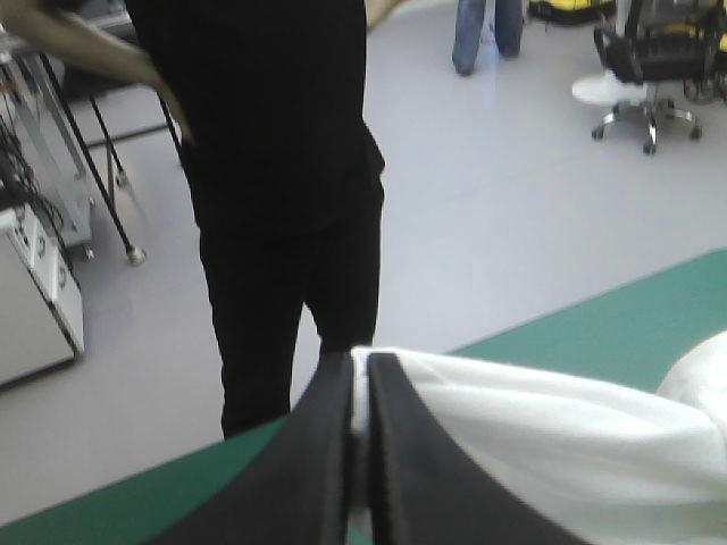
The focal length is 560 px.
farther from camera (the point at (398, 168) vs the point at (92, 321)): the point at (398, 168)
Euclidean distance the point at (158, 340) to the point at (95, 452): 0.51m
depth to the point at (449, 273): 2.26m
